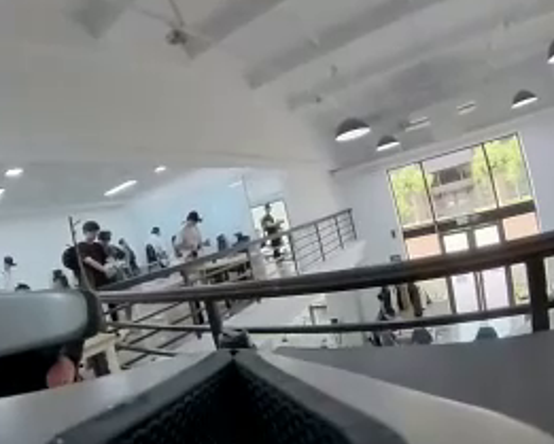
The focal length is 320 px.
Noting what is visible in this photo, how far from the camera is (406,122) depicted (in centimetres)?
625.9

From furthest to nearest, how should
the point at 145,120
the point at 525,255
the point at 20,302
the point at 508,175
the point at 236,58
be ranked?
the point at 508,175 → the point at 236,58 → the point at 145,120 → the point at 525,255 → the point at 20,302

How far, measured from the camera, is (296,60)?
4.44m

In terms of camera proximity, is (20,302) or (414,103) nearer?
(20,302)

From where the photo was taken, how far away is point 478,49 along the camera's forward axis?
15.453ft

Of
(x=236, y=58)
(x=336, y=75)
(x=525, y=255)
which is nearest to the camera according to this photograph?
(x=525, y=255)

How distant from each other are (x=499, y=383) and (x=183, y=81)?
4082 mm

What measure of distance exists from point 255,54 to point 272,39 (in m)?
0.39

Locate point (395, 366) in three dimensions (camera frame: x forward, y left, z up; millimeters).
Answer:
(939, -370, -445)

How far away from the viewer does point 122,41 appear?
2.89 metres

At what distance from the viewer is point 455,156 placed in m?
6.29

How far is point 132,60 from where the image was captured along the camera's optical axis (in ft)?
9.98

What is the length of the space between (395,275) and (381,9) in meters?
4.14

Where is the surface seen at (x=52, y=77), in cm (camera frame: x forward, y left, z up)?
(225.9, 198.1, 127.0)

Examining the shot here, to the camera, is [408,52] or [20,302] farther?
[408,52]

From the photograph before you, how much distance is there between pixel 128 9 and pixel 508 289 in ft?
26.25

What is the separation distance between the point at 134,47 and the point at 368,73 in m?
3.79

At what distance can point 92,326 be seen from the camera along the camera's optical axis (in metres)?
0.13

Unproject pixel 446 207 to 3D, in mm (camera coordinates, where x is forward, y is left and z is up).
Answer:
(6501, -3609, 274)

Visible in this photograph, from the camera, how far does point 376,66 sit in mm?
5003

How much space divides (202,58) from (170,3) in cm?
128.0

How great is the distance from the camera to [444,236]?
21.506 ft

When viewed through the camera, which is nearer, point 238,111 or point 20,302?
point 20,302
